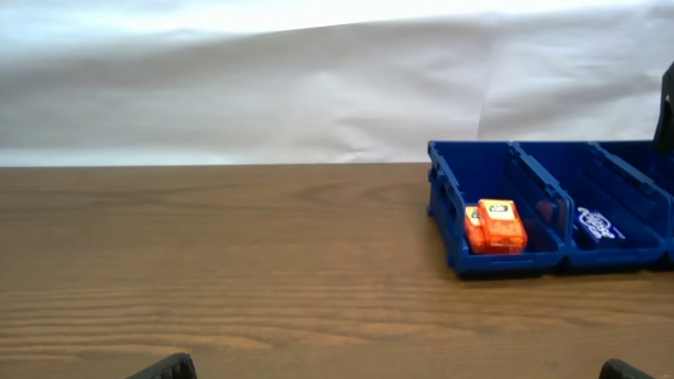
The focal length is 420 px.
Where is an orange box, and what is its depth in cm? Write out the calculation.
Location: (506, 236)
Endpoints: (482, 229), (521, 221)
Span in the image = √((521 - 482)² + (229 - 221)²) = 40 px
True span ≈ 3.9 cm
Distance from the camera = focal length × true span / span in the image = 420 × 3.9 / 40 = 41.0 cm
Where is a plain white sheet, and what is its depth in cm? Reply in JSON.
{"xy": [148, 82], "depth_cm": 52.8}
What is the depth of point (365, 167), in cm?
60.0
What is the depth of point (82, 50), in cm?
50.5
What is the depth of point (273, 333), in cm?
32.7
